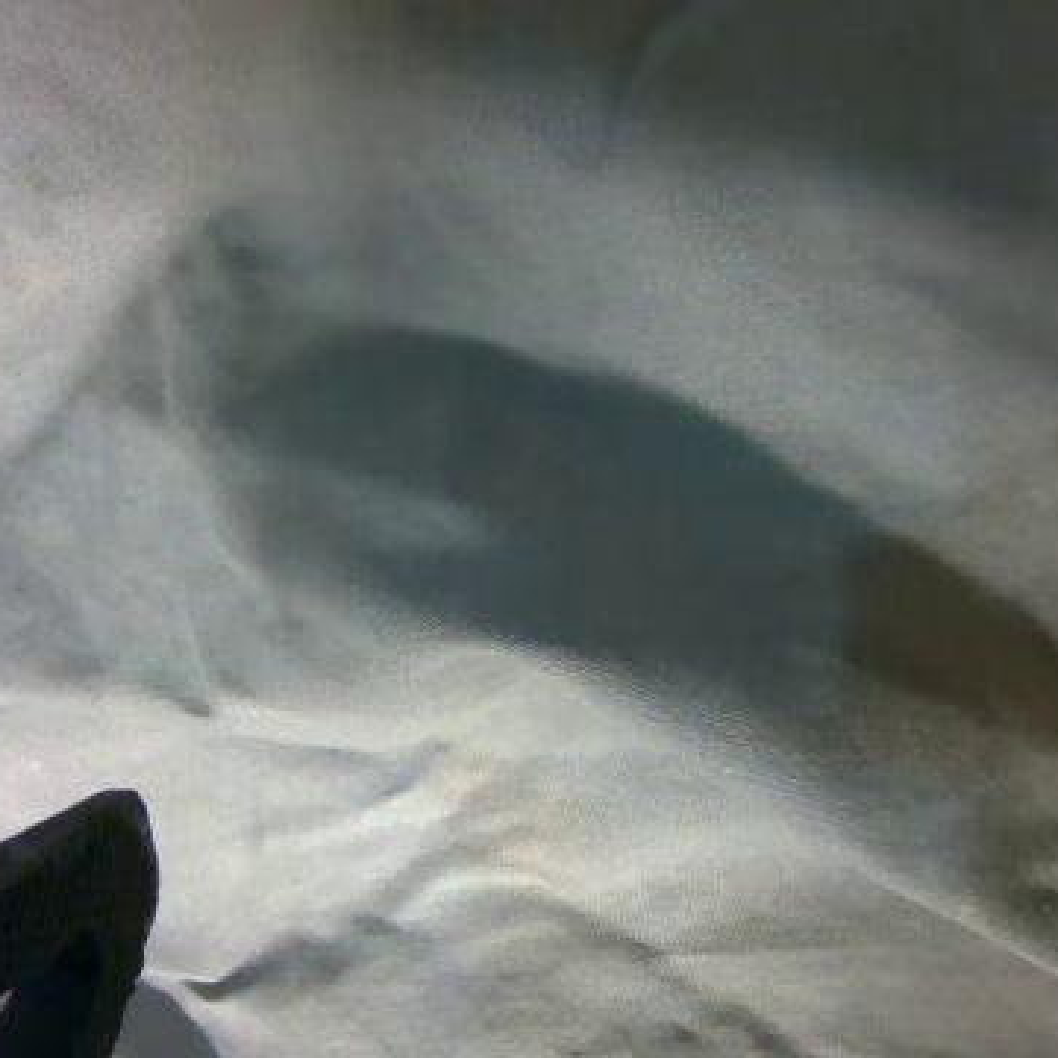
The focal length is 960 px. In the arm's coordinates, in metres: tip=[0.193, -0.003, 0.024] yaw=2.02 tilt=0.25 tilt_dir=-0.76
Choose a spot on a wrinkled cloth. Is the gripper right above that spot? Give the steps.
Wrinkled cloth: pixel (636, 454)
Spot straight below the gripper: (677, 693)
Gap right in the picture: about -0.008 m
Gap up in the picture: about 0.027 m
Picture right, in the arm's axes = (cos(yaw), sin(yaw)) = (cos(2.02), sin(2.02)) = (-0.434, 0.901)
Picture up, in the arm's axes = (-sin(yaw), cos(yaw)) = (-0.901, -0.434)
Move = gap right * picture right + gap up * picture up = -0.008 * (-0.434, 0.901) + 0.027 * (-0.901, -0.434) = (-0.021, -0.019) m
Goal = tip + move = (0.193, -0.003) + (-0.021, -0.019) = (0.172, -0.022) m
Length of the move = sqrt((-0.021)^2 + (-0.019)^2) = 0.028 m
Lined up (within 0.02 m)? 0.028 >= 0.02, so no
